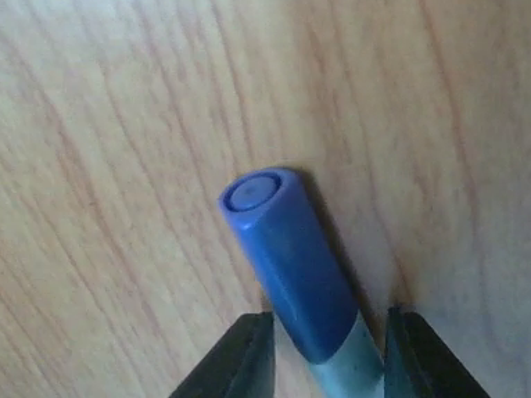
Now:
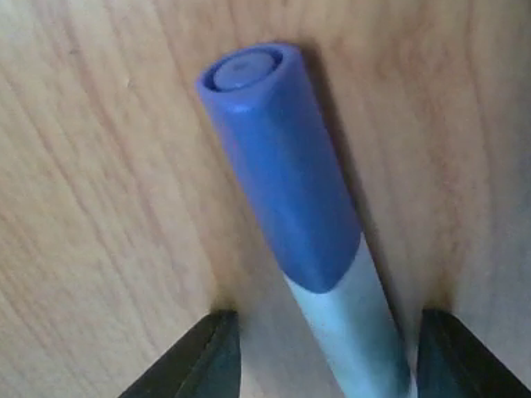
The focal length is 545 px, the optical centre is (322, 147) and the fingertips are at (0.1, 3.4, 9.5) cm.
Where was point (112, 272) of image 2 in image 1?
[122, 354]
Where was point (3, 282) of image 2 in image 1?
[38, 358]
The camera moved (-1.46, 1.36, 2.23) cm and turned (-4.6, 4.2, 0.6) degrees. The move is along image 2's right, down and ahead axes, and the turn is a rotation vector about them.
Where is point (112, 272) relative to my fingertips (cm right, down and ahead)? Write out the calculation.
In image 1: (122, 354)
Lens distortion: small
With the camera's turn undone = (122, 354) rotated by (4.6, -4.2, -0.6) degrees = (84, 313)
Disparity in y = 313 − 272 = 41 px
Pixels from centre = 313 − 147 = 166 px
Depth = (focal length × move down − pixels from centre × move ahead) ÷ disparity = (545 × 1.36 − 166 × 2.23) ÷ 41 = (741.2 − 370.18) ÷ 41 = 371.02 ÷ 41 = 9.0 cm
Right of the camera = (x − centre x) × depth ÷ focal length = (112 − 322) × 9.0 ÷ 545 = -3.5 cm
Down from the camera = (y − centre y) × depth ÷ focal length = (272 − 147) × 9.0 ÷ 545 = 2.1 cm
Offset = (right, down, depth) − fingertips = (-3.5, 2.1, 9.0) − (0.1, 3.4, 9.5) = (-3.6, -1.3, -0.5) cm
Between the fingers? maybe
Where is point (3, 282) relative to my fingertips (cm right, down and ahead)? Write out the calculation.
In image 1: (38, 358)
Lens distortion: small
With the camera's turn undone = (38, 358) rotated by (4.6, -4.2, -0.6) degrees = (-4, 320)
Disparity in y = 320 − 282 = 38 px
Pixels from centre = 320 − 147 = 173 px
Depth = (focal length × move down − pixels from centre × move ahead) ÷ disparity = (545 × 1.36 − 173 × 2.23) ÷ 38 = (741.2 − 385.79) ÷ 38 = 355.41 ÷ 38 = 9.4 cm
Right of the camera = (x − centre x) × depth ÷ focal length = (3 − 322) × 9.4 ÷ 545 = -5.5 cm
Down from the camera = (y − centre y) × depth ÷ focal length = (282 − 147) × 9.4 ÷ 545 = 2.3 cm
Offset = (right, down, depth) − fingertips = (-5.5, 2.3, 9.4) − (0.1, 3.4, 9.5) = (-5.6, -1.1, -0.1) cm
Between the fingers? no
